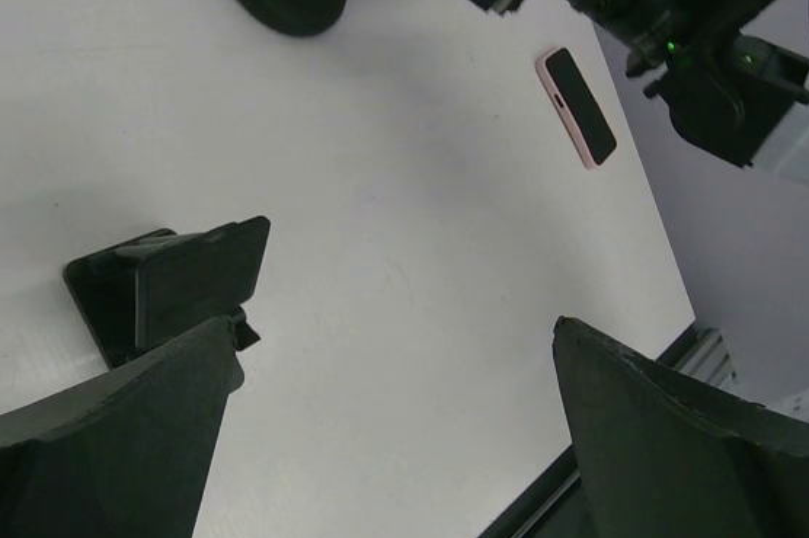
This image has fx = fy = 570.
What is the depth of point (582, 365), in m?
0.12
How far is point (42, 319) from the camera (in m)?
0.31
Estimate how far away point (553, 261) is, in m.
0.62
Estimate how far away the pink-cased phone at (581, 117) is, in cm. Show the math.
True size ≈ 14.8 cm
Edge pixels: (549, 53), (604, 160)
Apparent size = √((604 - 549)² + (160 - 53)²) = 120 px
Distance from the camera = focal length × true size / apparent size = 570 × 14.8 / 120 = 70.3 cm
